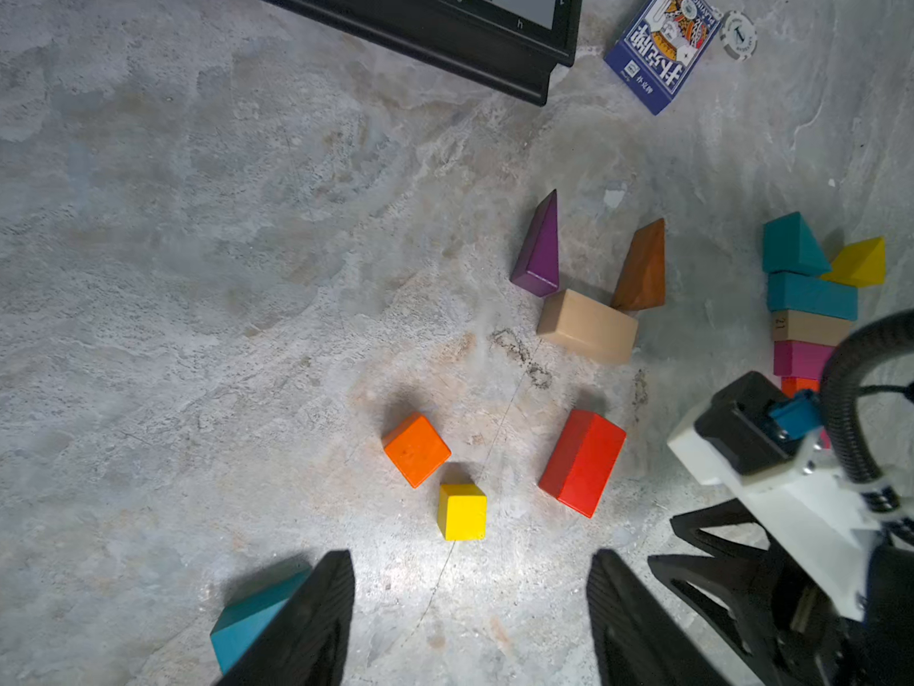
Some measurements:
range to the purple wedge @ (538, 254):
247mm
measured depth of the brown wedge @ (642, 266):
276mm
point-to-point distance the brown wedge @ (642, 266)–the purple wedge @ (538, 254):
84mm
the brown wedge @ (642, 266) physical width:
31mm
length of the brown wedge @ (642, 266):
66mm
the beige block camera depth:
255mm
